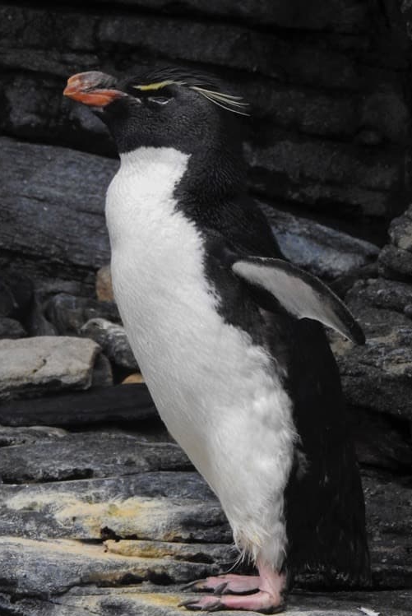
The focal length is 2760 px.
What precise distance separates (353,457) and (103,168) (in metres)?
3.99

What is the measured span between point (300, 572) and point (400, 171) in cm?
363

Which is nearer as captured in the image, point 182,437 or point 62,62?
point 182,437

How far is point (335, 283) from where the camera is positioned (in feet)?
31.1

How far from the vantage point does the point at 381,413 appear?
785 cm

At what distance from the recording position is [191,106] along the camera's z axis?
21.1 feet

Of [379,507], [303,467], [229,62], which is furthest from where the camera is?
[229,62]

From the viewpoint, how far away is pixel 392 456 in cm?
781

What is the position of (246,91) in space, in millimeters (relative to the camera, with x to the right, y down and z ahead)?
(145, -776, 9894)

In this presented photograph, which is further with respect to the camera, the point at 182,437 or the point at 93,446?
the point at 93,446

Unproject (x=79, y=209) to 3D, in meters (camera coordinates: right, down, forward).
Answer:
(-0.48, -0.37, 10.45)

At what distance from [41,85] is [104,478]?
324 cm

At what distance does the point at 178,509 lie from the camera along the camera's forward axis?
6834mm

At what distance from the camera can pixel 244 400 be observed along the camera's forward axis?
606 centimetres

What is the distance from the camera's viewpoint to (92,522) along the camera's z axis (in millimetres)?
6728

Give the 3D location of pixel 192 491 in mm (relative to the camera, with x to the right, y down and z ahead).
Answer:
(-34, 477, 7166)

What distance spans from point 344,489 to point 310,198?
12.5ft

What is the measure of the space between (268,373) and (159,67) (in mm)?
897

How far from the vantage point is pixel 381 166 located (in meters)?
9.95

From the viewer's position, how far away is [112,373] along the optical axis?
9.11 metres

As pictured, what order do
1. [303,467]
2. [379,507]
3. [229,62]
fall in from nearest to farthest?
[303,467] < [379,507] < [229,62]

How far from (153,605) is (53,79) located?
4.51m

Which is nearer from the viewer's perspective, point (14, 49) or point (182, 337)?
point (182, 337)
